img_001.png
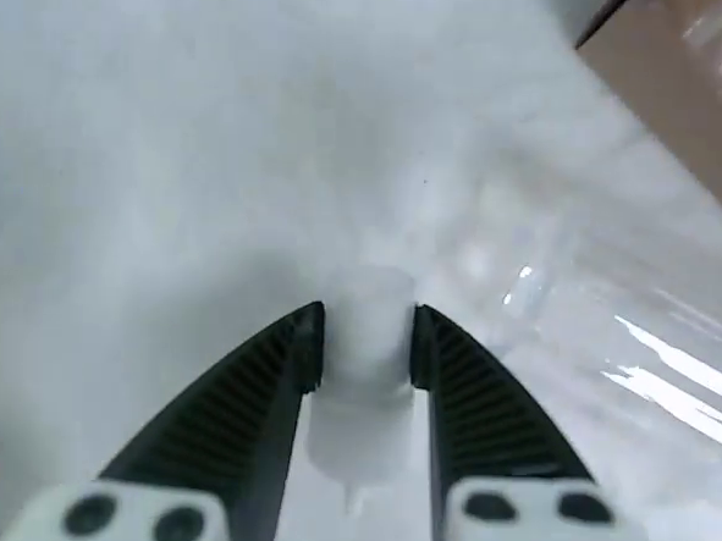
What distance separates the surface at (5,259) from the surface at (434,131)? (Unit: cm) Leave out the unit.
14.5
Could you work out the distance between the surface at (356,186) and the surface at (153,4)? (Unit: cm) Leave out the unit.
8.3
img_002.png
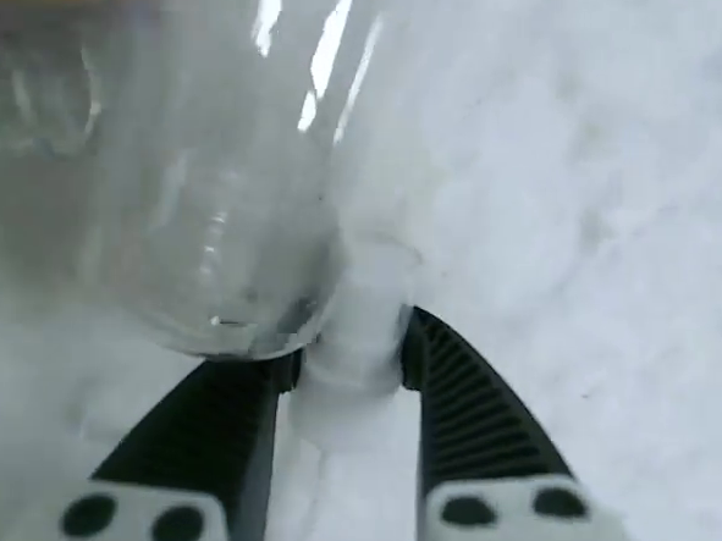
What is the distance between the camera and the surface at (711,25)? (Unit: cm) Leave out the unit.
10.2
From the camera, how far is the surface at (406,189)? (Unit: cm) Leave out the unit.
12.2
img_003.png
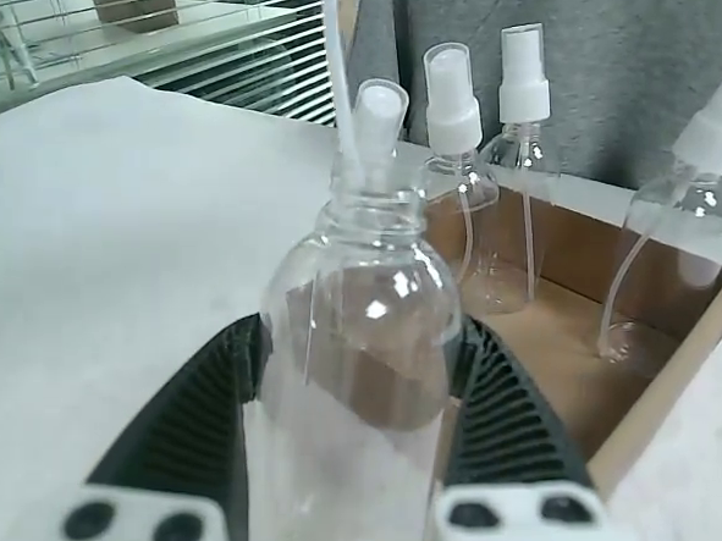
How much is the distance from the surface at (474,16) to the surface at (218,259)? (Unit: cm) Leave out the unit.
26.2
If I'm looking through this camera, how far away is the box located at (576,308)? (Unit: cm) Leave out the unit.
32.5
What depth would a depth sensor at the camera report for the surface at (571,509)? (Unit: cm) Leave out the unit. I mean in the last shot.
7.7
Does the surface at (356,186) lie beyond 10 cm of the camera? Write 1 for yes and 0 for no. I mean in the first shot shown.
1
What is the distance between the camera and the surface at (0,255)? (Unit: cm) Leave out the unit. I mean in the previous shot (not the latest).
12.9
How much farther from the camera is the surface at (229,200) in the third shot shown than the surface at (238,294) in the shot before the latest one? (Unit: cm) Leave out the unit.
32.3
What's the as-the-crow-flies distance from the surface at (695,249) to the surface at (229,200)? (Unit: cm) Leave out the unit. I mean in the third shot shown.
33.9
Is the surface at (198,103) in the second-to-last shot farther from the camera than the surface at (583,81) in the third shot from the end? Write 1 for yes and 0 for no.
0
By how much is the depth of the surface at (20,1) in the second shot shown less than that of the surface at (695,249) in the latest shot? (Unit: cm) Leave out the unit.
12.7
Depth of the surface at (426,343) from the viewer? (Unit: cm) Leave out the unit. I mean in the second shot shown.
12.1
